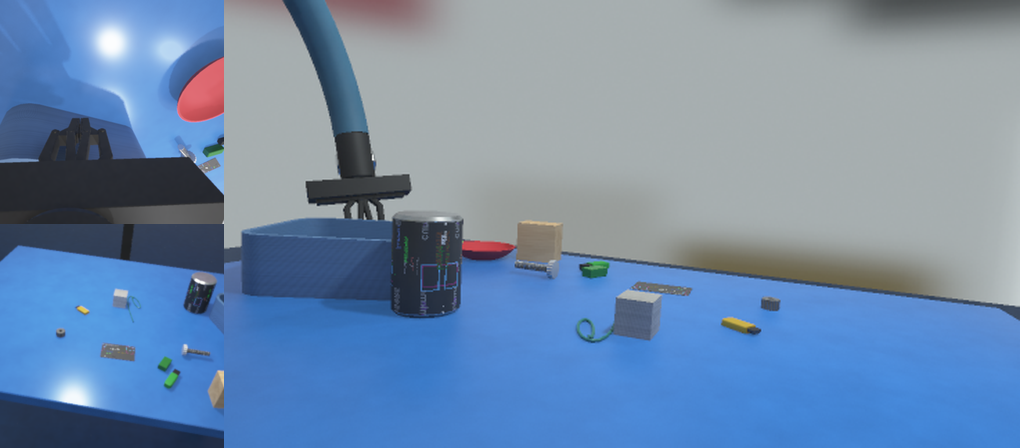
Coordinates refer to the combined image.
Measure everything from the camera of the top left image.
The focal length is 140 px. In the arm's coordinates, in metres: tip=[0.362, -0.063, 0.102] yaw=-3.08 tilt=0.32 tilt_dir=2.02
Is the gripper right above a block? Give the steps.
Block: at (213, 150)
Going straight down, the gripper lands at: (78, 105)
Gap right in the picture ≈ 0.298 m
Gap up in the picture ≈ -0.162 m
Picture right, in the arm's axes = (cos(yaw), sin(yaw)) = (cos(-3.08), sin(-3.08)) = (-0.998, -0.062)
Picture up, in the arm's axes = (-sin(yaw), cos(yaw)) = (0.062, -0.998)
Move = gap right × picture right + gap up × picture up = 0.298 × (-0.998, -0.062) + (-0.162) × (0.062, -0.998) = (-0.307, 0.143) m
Goal = tip + move = (0.362, -0.063) + (-0.307, 0.143) = (0.055, 0.080) m
Length of the move = √((-0.307)² + 0.143²) = 0.339 m
Lined up (within 0.02 m)? 0.339 ≥ 0.02, so no
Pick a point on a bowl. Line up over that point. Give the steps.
Bowl: at (208, 92)
Going straight down, the gripper lands at: (78, 105)
Gap right in the picture ≈ 0.195 m
Gap up in the picture ≈ 0.006 m
Picture right, in the arm's axes = (cos(yaw), sin(yaw)) = (cos(-3.08), sin(-3.08)) = (-0.998, -0.062)
Picture up, in the arm's axes = (-sin(yaw), cos(yaw)) = (0.062, -0.998)
Move = gap right × picture right + gap up × picture up = 0.195 × (-0.998, -0.062) + 0.006 × (0.062, -0.998) = (-0.194, -0.018) m
Goal = tip + move = (0.362, -0.063) + (-0.194, -0.018) = (0.168, -0.081) m
Length of the move = √((-0.194)² + (-0.018)²) = 0.195 m
Lined up to begin with (within 0.02 m)? 0.195 ≥ 0.02, so no
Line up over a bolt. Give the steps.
Bolt: at (186, 153)
Going straight down, the gripper lands at: (78, 105)
Gap right in the picture ≈ 0.210 m
Gap up in the picture ≈ -0.136 m
Picture right, in the arm's axes = (cos(yaw), sin(yaw)) = (cos(-3.08), sin(-3.08)) = (-0.998, -0.062)
Picture up, in the arm's axes = (-sin(yaw), cos(yaw)) = (0.062, -0.998)
Move = gap right × picture right + gap up × picture up = 0.210 × (-0.998, -0.062) + (-0.136) × (0.062, -0.998) = (-0.218, 0.123) m
Goal = tip + move = (0.362, -0.063) + (-0.218, 0.123) = (0.144, 0.060) m
Length of the move = √((-0.218)² + 0.123²) = 0.250 m
Lined up to begin with (within 0.02 m)? 0.250 ≥ 0.02, so no
